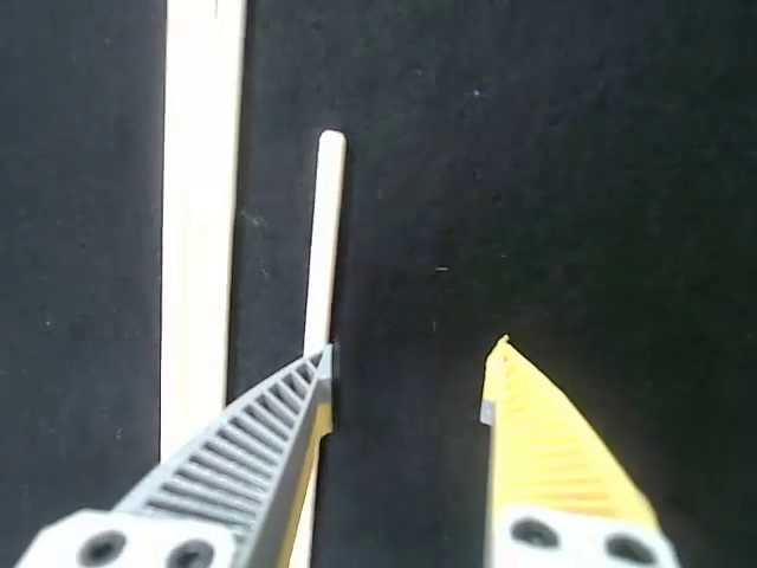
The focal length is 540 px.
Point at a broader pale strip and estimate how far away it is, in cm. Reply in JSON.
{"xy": [206, 28], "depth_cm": 12.6}
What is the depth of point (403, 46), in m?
0.121
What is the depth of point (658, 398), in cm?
12.8
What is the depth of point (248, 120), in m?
0.129
